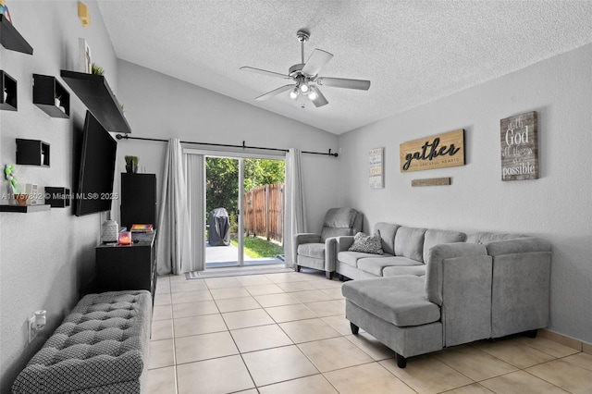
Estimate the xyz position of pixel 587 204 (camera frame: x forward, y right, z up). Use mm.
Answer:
(2684, 2363, -64)

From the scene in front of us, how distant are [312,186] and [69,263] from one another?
14.6 feet

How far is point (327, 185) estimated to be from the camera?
6.48 metres

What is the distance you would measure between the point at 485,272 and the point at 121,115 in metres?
3.47

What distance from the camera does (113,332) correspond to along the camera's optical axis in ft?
5.83

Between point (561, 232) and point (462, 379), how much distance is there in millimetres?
1603

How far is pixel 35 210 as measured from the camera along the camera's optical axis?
4.91 ft

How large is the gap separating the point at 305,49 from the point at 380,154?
225 cm

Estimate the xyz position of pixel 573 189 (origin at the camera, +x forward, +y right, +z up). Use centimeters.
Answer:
(278, 233, 7)

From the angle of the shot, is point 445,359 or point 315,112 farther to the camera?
point 315,112

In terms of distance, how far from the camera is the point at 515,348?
9.06 feet

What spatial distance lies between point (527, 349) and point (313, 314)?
75.2 inches

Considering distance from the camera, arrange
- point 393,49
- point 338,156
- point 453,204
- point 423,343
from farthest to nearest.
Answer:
point 338,156, point 453,204, point 393,49, point 423,343

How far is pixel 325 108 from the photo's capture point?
17.4ft

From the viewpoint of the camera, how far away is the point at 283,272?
5.60 meters

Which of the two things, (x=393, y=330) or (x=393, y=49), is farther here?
(x=393, y=49)

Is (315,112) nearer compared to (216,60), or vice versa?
(216,60)

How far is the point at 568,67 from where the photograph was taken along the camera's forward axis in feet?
9.26

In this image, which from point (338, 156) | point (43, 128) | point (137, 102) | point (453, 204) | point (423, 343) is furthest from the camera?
point (338, 156)

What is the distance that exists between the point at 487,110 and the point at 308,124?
3312 millimetres

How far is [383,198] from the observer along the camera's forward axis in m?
5.27

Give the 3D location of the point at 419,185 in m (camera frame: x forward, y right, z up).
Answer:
(4.51, 1.68, 0.16)

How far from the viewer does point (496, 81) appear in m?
3.46
